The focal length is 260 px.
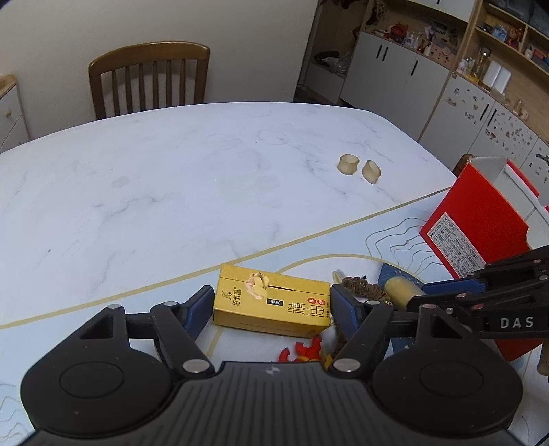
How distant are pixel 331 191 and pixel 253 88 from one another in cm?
103.1

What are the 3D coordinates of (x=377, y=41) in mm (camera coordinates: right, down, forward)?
(967, -1704, 1734)

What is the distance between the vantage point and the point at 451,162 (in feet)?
5.25

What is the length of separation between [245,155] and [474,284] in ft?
0.91

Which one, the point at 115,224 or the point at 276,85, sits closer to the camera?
the point at 115,224

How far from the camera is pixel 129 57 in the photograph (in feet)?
2.11

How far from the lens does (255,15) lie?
0.81 meters

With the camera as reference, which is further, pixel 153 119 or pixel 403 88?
pixel 403 88

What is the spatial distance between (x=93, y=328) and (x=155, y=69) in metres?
1.01

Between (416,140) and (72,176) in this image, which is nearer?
(72,176)

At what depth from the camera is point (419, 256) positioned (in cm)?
24.8

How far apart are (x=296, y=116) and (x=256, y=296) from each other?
0.36 metres

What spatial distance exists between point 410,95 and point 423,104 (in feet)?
0.49

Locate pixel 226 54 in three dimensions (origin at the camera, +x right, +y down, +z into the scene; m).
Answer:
(-0.193, -0.739, 0.900)

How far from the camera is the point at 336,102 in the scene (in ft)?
8.10

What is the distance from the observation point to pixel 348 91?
2271 millimetres

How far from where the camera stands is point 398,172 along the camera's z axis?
0.36 meters

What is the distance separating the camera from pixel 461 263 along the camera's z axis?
0.23 metres

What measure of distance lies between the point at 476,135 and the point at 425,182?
1680 millimetres

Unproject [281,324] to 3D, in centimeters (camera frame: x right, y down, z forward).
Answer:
(0.6, 5.6, 14.3)

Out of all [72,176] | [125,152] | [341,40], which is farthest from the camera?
[341,40]

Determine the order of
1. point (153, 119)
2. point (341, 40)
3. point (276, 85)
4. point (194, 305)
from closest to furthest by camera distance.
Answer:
point (194, 305), point (153, 119), point (276, 85), point (341, 40)

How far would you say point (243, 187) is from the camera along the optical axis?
26.5cm
